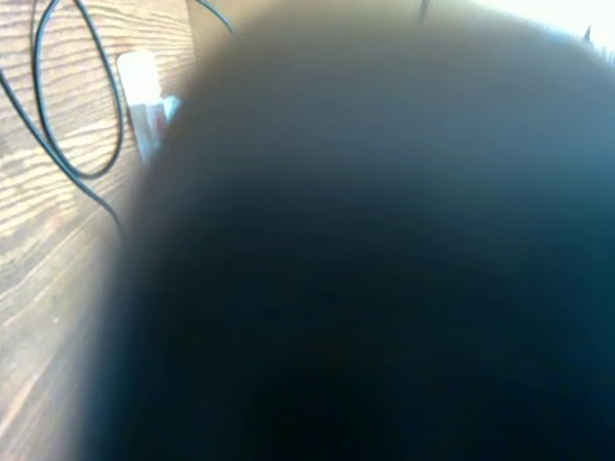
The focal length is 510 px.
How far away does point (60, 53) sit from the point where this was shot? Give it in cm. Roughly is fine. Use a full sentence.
The distance from the camera to point (60, 53) is 46 cm.
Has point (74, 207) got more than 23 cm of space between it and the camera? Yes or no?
yes
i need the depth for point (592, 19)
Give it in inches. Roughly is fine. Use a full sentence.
The z-distance from the camera to point (592, 19) is 35 in.
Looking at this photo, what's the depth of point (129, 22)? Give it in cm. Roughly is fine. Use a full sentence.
The z-distance from the camera to point (129, 22) is 63 cm.
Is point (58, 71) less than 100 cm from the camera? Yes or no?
yes
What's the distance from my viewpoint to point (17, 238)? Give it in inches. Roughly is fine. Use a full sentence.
From where the picture was taken, point (17, 238) is about 15 in away.
